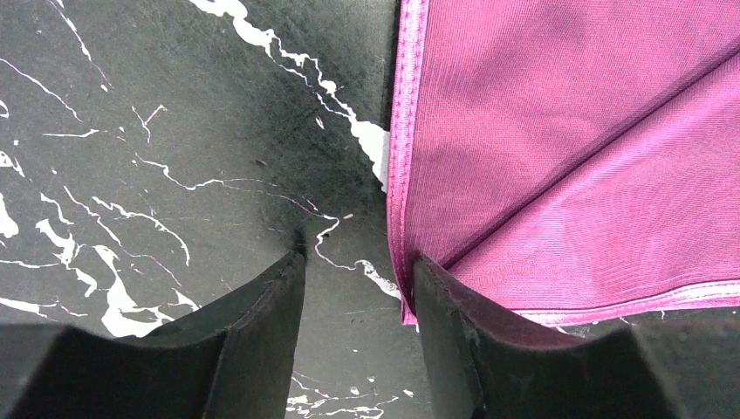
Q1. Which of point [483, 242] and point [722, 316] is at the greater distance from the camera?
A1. point [722, 316]

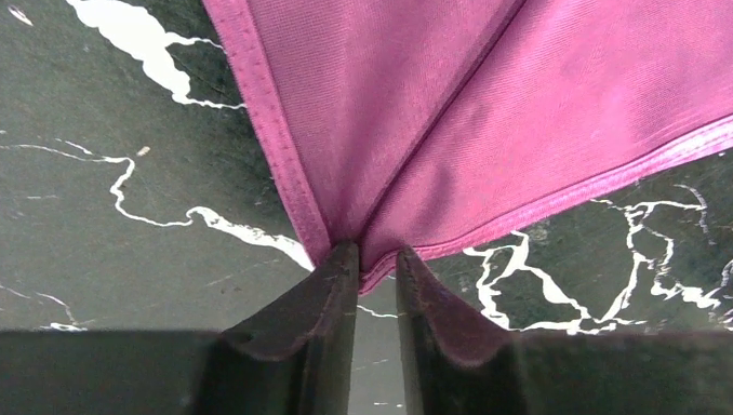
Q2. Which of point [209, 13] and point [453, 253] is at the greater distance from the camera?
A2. point [453, 253]

